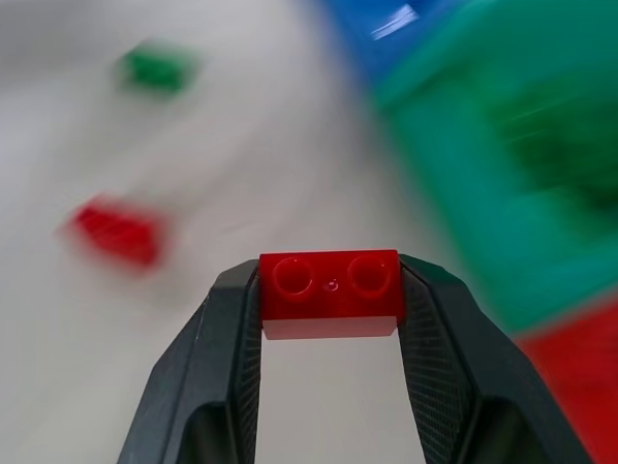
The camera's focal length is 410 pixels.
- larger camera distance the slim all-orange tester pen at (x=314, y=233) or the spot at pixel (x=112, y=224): Not in view.
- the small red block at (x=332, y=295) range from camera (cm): 8.8
